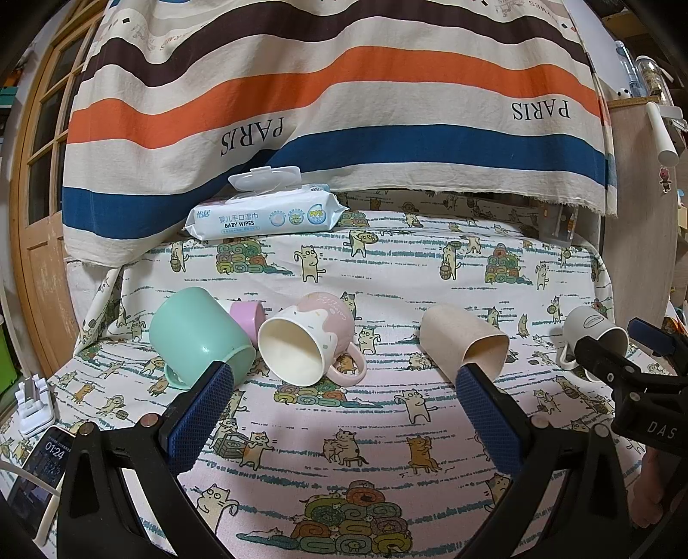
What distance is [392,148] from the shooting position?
0.373 m

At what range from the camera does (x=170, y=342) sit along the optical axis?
0.693 ft

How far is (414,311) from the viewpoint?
1.221 ft

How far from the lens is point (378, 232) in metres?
0.352

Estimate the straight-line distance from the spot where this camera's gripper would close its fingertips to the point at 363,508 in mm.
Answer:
118

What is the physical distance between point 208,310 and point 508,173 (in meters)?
0.496

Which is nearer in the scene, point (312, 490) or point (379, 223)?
point (312, 490)

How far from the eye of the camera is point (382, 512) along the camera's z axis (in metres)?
0.129

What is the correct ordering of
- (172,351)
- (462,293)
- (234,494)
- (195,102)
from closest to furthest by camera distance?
(234,494) → (172,351) → (195,102) → (462,293)

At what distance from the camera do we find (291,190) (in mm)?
353

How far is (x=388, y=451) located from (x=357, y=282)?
22.5 cm

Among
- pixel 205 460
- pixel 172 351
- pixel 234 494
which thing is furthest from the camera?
pixel 172 351

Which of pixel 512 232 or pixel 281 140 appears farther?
pixel 512 232

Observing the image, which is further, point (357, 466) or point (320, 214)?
point (320, 214)

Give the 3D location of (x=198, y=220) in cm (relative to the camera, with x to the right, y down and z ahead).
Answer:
(-19.3, -8.9, 30.9)

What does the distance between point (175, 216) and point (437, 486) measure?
1.388 feet

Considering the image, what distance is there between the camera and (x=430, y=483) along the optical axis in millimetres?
150

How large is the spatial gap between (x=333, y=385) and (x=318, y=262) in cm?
16.1

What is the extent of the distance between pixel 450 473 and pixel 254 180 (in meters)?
0.403

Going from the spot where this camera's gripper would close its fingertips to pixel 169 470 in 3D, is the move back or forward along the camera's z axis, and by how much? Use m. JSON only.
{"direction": "back", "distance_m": 0.086}

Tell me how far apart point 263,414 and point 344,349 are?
4.69 inches

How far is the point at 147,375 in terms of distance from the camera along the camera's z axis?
0.258 m

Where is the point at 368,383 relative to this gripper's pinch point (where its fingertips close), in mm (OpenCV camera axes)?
(30, 72, 149)

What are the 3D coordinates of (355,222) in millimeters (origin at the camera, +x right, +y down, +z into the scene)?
(23, -108, 429)

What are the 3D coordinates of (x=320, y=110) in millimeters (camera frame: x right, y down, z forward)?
(-31, -261, 328)

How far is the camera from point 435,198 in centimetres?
48.6

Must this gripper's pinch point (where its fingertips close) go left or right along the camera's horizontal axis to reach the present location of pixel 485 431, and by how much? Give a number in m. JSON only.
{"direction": "right", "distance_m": 0.051}
